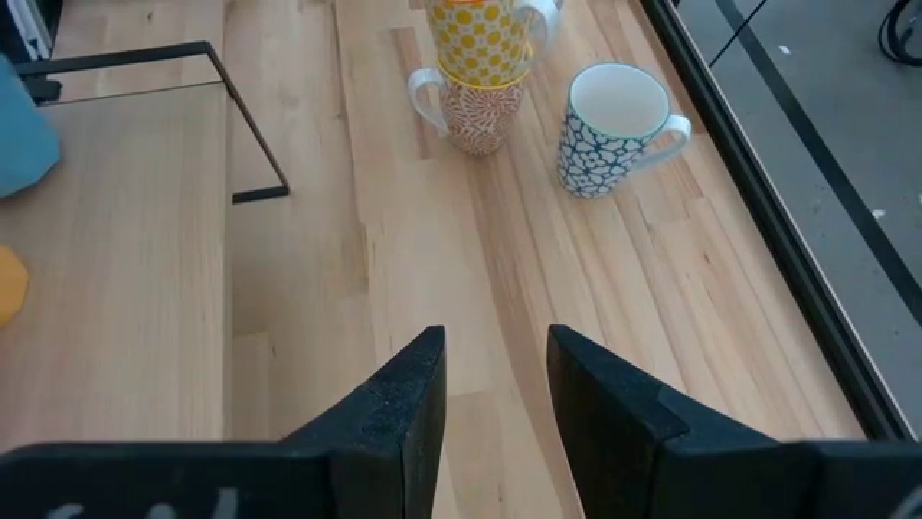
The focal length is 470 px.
Suppose a pointer is wrongly resting on the yellow dotted mug at (x=481, y=28) instead of the patterned mug at (x=620, y=116). To fix it, should it slide right or left in the picture?

Right

If the camera pans right, does the patterned mug at (x=620, y=116) leave the frame earlier or later than whatever is at the centre right now?

Later

